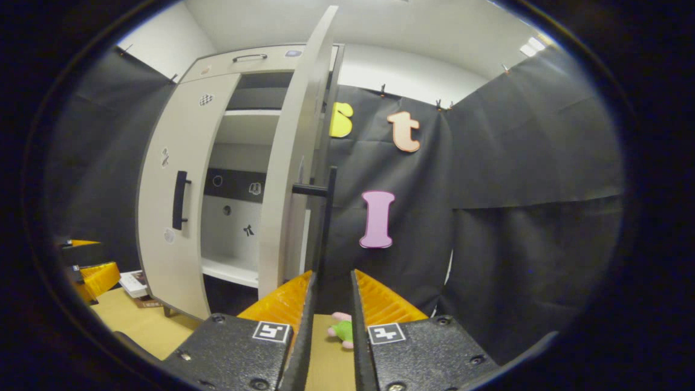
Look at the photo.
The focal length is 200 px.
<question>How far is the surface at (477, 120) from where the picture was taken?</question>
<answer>761 mm</answer>
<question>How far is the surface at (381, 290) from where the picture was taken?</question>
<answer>103 mm</answer>
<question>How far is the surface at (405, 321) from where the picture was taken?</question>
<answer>69 mm</answer>
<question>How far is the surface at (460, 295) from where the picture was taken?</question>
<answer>768 mm</answer>
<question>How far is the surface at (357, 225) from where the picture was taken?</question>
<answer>895 mm</answer>
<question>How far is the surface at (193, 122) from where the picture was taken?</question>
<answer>343 mm</answer>
